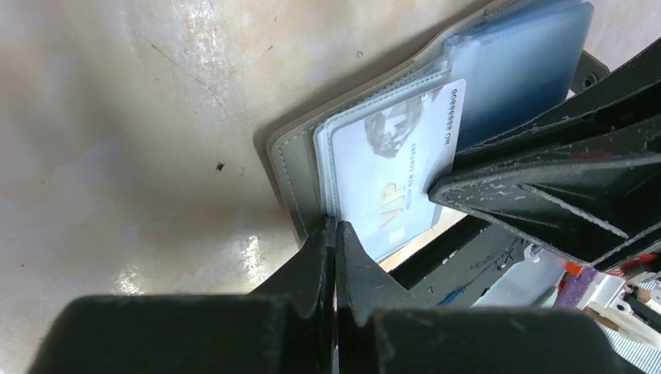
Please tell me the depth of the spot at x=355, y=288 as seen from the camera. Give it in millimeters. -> About 80 mm.
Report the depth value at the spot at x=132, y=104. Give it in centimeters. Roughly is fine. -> I'd say 8 cm.
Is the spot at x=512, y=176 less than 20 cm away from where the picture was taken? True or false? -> true
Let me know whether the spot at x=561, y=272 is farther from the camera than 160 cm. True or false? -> false
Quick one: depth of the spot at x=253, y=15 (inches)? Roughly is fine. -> About 4 in from the camera.
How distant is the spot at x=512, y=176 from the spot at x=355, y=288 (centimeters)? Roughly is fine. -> Around 10 cm.
